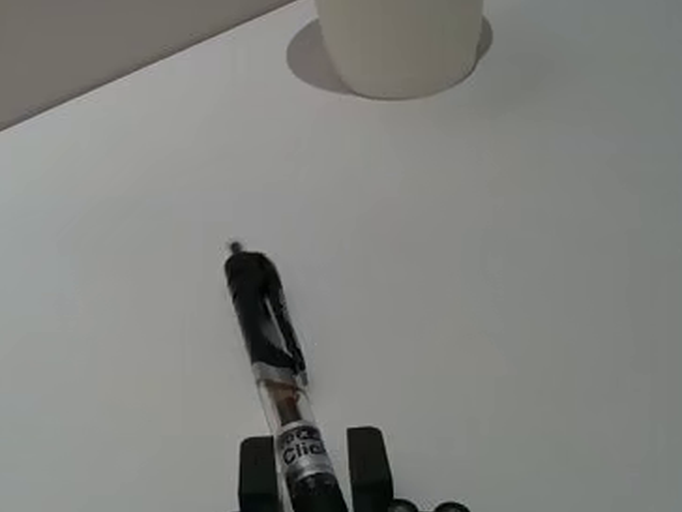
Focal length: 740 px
Input: Find the depth of the black pen at pixel (278,359). In millimeters, please. Leave out the unit.
Output: 194
Input: how far is the surface at (341,32) from the black pen at pixel (278,359) in real life
In millimeters, please. Leave out the unit.
Output: 143
Input: From this vantage point, how far off is the surface at (355,349)? In millimeters, please. Leave out the unit.
Output: 208
Input: What's the depth of the surface at (141,126) in this frame? In millimeters, please. Leave out the unit.
Output: 300
